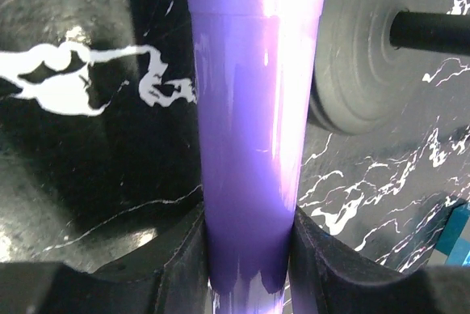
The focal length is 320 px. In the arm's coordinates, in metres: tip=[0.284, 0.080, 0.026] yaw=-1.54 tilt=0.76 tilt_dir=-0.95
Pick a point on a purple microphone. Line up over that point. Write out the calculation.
Purple microphone: at (255, 20)
Where the gripper would land: (232, 196)
Gap right in the picture ≈ -0.025 m (measured parallel to the ground, though from here the point appears right of the landing spot)
Gap up in the picture ≈ 0.082 m
Picture right, in the arm's axes = (cos(yaw), sin(yaw)) = (cos(-1.54), sin(-1.54)) = (0.031, -1.000)
Picture up, in the arm's axes = (-sin(yaw), cos(yaw)) = (1.000, 0.031)
Move = gap right × picture right + gap up × picture up = -0.025 × (0.031, -1.000) + 0.082 × (1.000, 0.031) = (0.081, 0.028) m
Target = tip + move = (0.284, 0.080) + (0.081, 0.028) = (0.365, 0.108) m
Distance to move = √(0.081² + 0.028²) = 0.086 m
Lined up before moving (within 0.02 m)? 0.086 ≥ 0.02, so no
